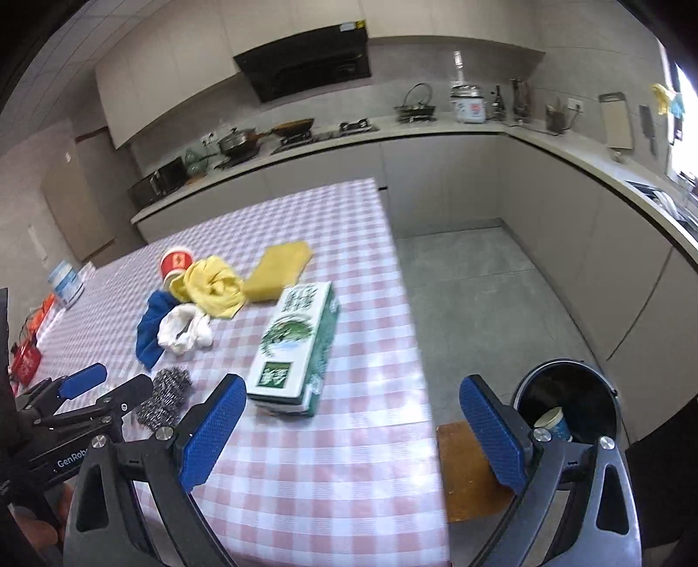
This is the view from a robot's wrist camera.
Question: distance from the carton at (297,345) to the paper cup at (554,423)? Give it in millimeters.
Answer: I get 530 mm.

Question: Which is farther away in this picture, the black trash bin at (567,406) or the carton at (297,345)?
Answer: That would be the black trash bin.

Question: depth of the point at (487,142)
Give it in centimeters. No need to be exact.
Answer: Approximately 137 cm.

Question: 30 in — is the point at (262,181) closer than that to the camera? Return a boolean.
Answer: false

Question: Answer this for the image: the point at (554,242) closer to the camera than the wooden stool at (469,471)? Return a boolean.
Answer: false

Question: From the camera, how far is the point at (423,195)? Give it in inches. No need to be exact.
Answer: The point at (423,195) sits about 67 in away.

